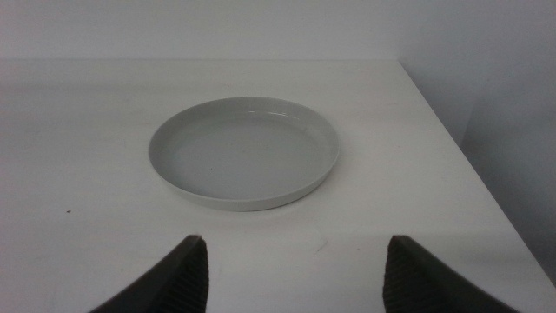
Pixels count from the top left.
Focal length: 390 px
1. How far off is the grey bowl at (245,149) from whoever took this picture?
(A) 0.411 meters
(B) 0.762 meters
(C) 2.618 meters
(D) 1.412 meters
(A)
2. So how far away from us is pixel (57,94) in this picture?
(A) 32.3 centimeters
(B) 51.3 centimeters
(B)
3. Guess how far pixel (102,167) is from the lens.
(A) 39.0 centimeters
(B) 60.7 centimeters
(A)
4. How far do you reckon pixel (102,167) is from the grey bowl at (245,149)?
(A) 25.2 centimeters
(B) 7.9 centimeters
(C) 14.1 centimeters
(C)
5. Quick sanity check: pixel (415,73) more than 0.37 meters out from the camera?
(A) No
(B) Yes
(B)
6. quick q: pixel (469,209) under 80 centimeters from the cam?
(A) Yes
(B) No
(A)
